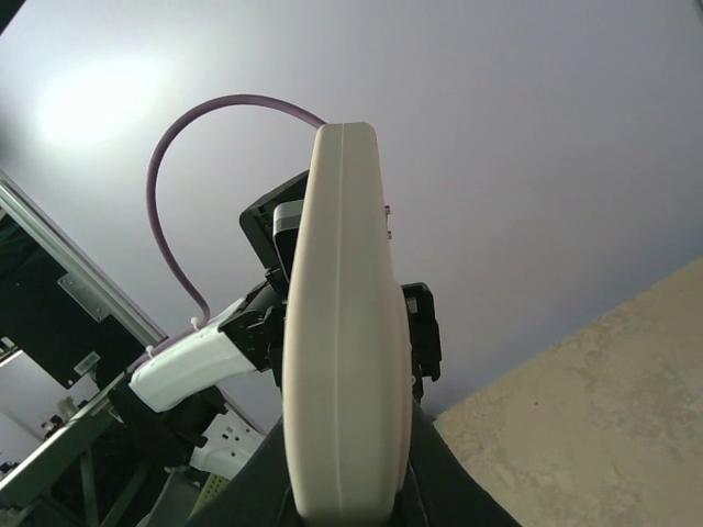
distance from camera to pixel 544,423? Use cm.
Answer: around 61.3 centimeters
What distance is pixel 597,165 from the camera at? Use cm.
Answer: around 67.2 centimeters
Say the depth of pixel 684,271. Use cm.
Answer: around 66.0 centimeters
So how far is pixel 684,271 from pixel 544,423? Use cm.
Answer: around 32.7 centimeters
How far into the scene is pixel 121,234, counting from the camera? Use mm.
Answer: around 766 millimeters
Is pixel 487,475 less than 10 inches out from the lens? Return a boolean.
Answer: false
